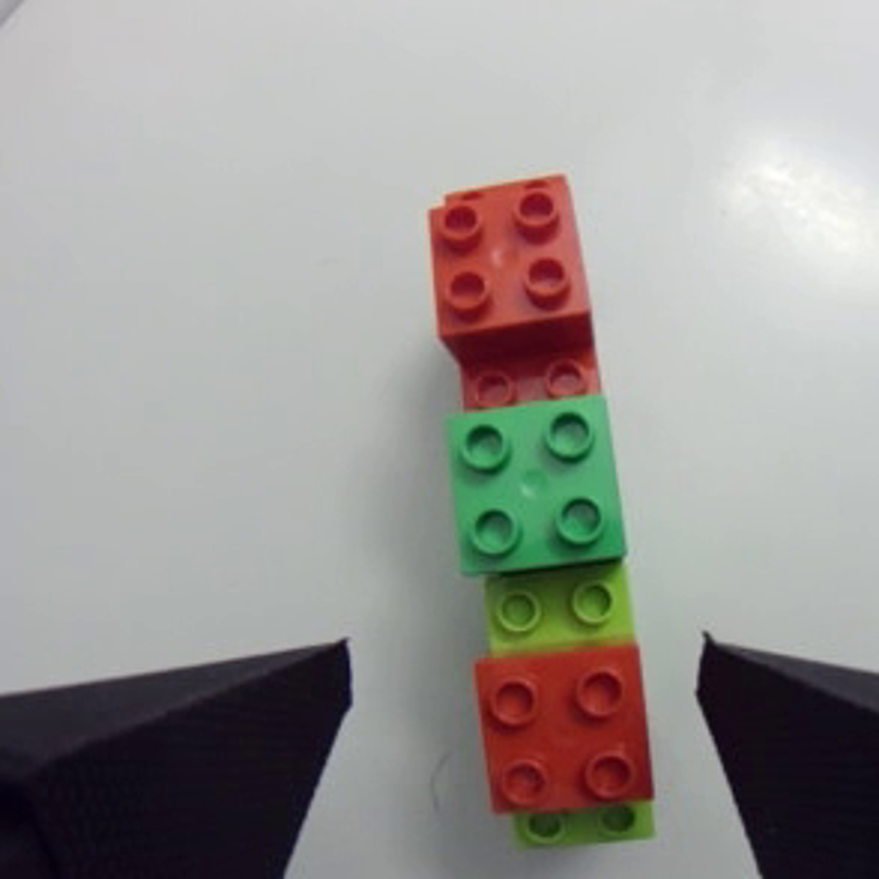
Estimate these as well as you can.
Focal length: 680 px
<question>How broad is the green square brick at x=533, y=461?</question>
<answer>The green square brick at x=533, y=461 is approximately 0.031 meters in width.</answer>
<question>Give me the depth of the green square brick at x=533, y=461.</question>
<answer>Seen from the camera, the green square brick at x=533, y=461 lies at a depth of 0.127 meters.</answer>
